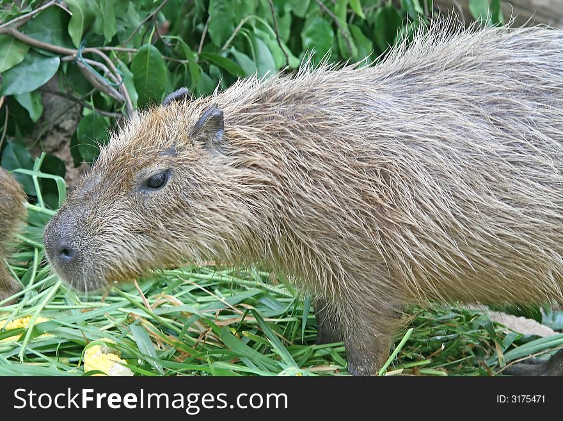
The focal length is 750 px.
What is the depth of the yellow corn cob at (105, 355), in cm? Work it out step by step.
Edge pixels: (84, 371), (132, 371)
True size ≈ 18.5 cm
Apparent size = 132 - 84 = 48 px
Depth = focal length * true size / apparent size = 750 * 18.5 / 48 = 289.1 cm
